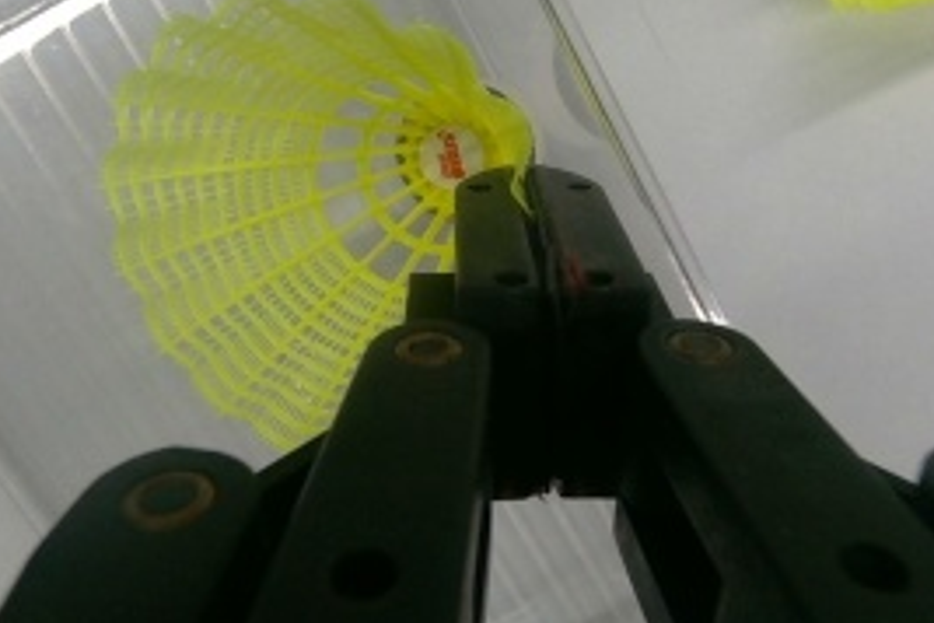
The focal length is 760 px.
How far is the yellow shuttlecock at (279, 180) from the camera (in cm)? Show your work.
Actual span: about 8.7 cm
Endpoints: (155, 338), (403, 25)
Apparent span = sqrt((403 - 155)^2 + (338 - 25)^2) = 399 px
Distance = focal length * actual span / apparent span = 760 * 8.7 / 399 = 16.6 cm
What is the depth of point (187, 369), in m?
0.17
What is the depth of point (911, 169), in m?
0.20
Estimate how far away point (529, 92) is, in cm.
18.1
